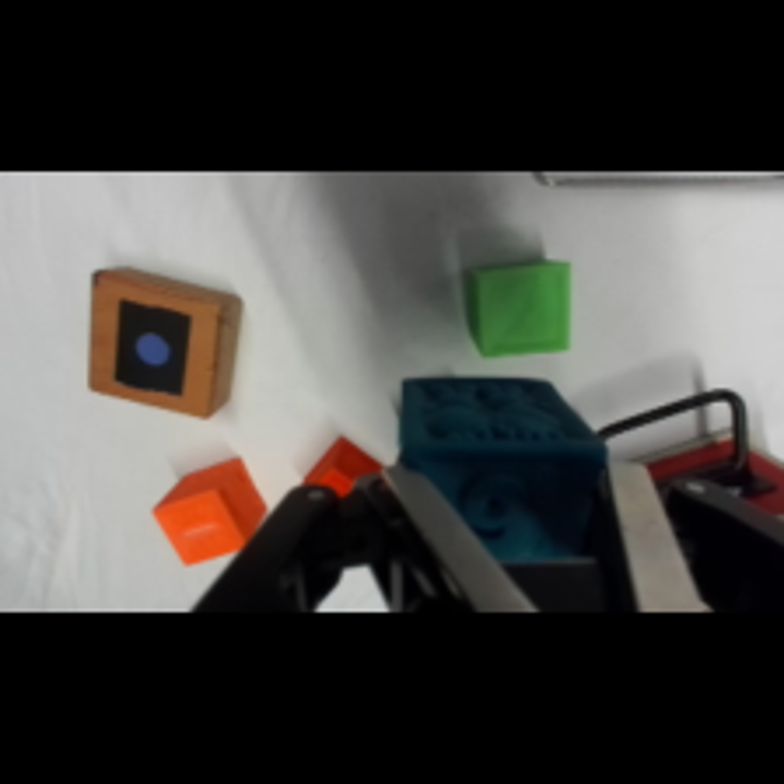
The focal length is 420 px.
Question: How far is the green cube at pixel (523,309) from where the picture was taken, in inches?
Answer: About 10.5 in from the camera.

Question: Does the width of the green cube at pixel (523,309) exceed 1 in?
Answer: yes

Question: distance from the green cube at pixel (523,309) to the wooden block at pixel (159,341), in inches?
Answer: It's about 9.6 in.

